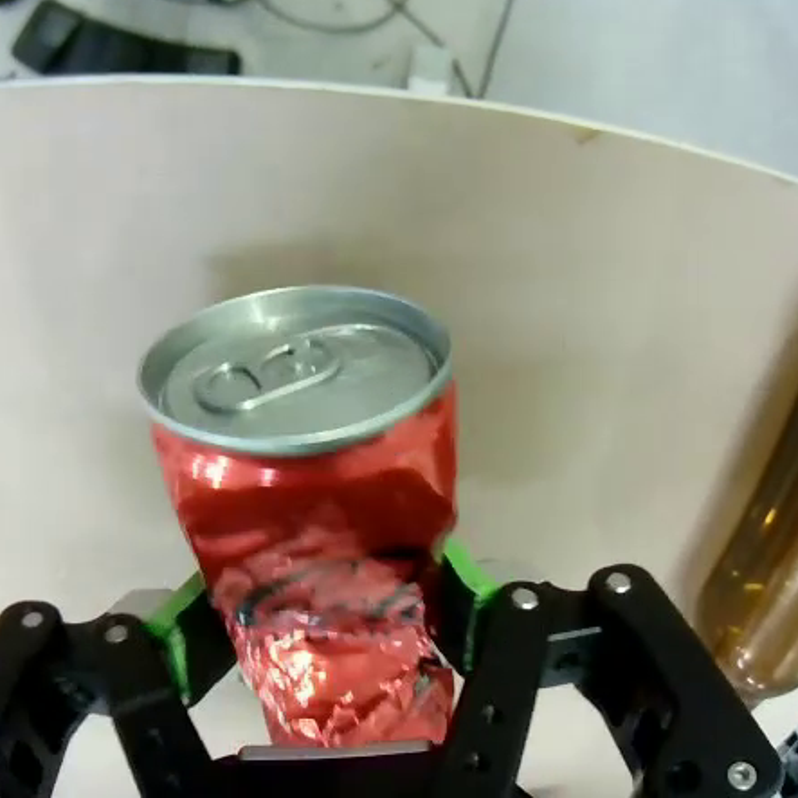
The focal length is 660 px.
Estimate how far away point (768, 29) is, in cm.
82.5
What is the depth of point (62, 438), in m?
0.15
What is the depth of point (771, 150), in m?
0.93
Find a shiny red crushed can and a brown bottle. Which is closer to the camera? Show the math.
Shiny red crushed can: pixel (301, 402), depth ≈ 10.3 cm
Brown bottle: pixel (795, 577), depth ≈ 14.0 cm
Depths: 10.3 < 14.0
Closer: shiny red crushed can
